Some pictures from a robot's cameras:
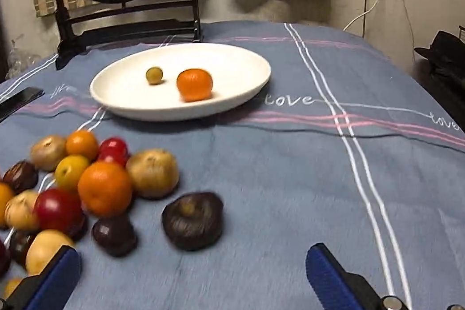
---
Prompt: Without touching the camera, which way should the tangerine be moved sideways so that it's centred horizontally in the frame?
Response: Right.

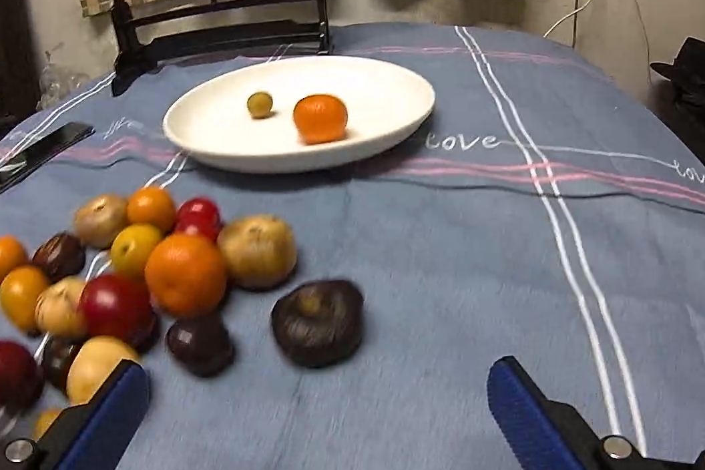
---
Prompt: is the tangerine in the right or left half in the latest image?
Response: Left.

